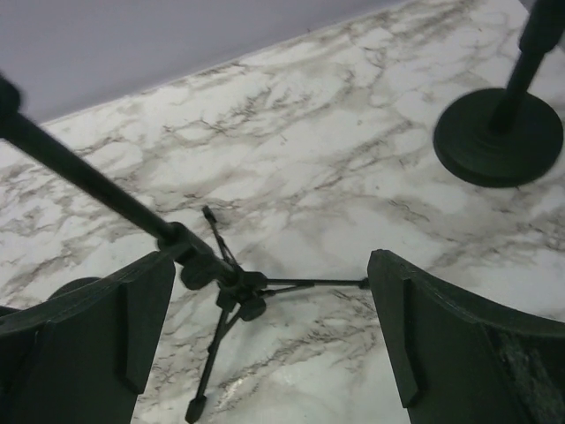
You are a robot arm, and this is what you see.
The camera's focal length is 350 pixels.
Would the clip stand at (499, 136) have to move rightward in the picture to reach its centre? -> No
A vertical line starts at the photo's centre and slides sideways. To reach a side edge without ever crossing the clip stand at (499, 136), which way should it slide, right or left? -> Left
